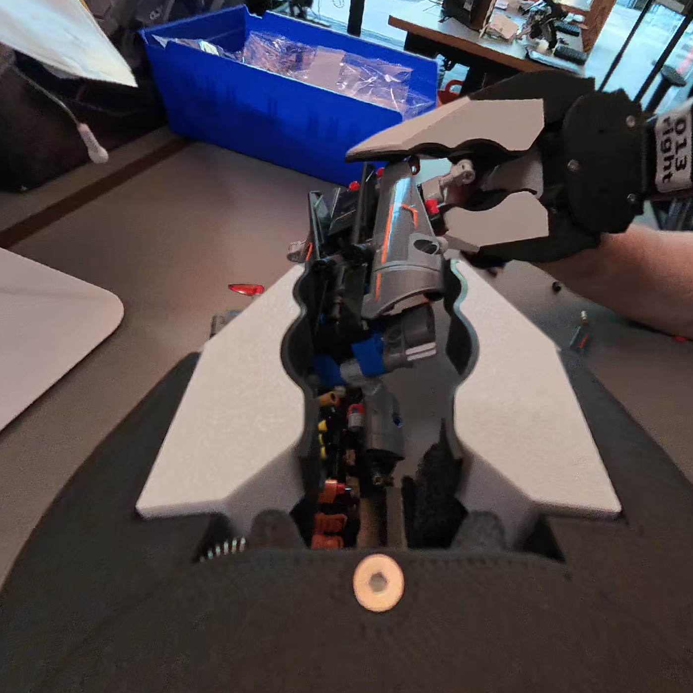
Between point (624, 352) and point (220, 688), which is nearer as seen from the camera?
point (220, 688)

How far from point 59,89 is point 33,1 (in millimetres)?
159

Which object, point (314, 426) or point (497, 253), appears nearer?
point (314, 426)

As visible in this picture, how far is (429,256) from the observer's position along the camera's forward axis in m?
0.13

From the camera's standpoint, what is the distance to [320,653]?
0.05 metres

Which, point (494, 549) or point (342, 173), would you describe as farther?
point (342, 173)

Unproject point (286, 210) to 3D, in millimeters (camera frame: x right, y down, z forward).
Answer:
(-58, -142, 405)

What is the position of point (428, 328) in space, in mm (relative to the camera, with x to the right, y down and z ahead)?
(27, -7, 125)

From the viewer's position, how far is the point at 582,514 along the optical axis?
0.06 meters

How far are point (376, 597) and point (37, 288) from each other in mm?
341

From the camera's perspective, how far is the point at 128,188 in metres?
0.39

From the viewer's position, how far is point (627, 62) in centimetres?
287.5

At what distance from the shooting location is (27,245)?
0.33m

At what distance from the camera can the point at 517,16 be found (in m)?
1.79

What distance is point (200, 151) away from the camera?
1.484ft

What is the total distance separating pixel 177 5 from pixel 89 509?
55.4cm

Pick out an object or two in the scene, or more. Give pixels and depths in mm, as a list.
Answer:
- grey panel sub-assembly (399, 247): 134 mm
- forearm (678, 282): 314 mm
- light grey connector (459, 172): 181 mm

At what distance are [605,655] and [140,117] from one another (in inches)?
21.67
